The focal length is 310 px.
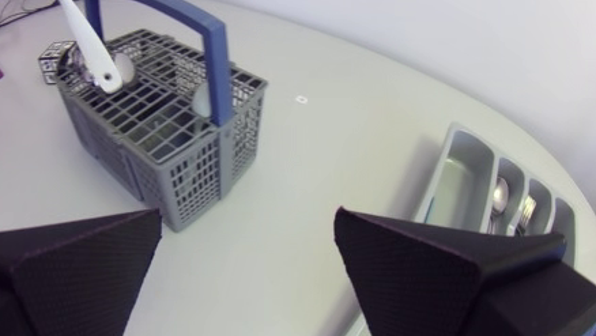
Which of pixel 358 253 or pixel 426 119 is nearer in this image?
pixel 358 253

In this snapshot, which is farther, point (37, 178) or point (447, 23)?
point (447, 23)

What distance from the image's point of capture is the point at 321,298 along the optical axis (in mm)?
292

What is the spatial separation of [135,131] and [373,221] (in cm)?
22.6

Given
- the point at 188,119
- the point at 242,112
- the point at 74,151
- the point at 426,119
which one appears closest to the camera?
the point at 188,119

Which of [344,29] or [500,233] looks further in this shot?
[344,29]

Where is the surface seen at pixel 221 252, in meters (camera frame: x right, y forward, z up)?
(-0.077, 0.306, -0.089)

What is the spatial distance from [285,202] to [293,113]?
0.521 ft

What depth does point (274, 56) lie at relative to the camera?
1.847 ft

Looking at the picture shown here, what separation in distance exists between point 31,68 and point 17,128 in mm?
203

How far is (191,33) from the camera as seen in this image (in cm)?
58.4

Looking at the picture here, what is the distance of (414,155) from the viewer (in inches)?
17.51

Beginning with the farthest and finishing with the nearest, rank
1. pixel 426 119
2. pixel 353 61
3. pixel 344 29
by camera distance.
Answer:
pixel 344 29 → pixel 353 61 → pixel 426 119

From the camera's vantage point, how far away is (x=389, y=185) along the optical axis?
40.1 centimetres

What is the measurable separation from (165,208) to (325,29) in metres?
0.57

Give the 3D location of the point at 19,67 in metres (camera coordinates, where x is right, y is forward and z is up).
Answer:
(-0.596, 0.440, 0.206)

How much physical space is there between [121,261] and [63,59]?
332 millimetres

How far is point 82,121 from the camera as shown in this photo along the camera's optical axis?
289mm

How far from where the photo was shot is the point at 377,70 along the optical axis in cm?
59.0

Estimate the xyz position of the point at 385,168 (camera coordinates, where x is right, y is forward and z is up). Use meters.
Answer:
(0.122, 0.420, -0.002)

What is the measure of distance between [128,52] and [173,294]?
28.2cm

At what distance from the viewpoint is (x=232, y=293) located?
280 millimetres

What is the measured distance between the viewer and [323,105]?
487 mm
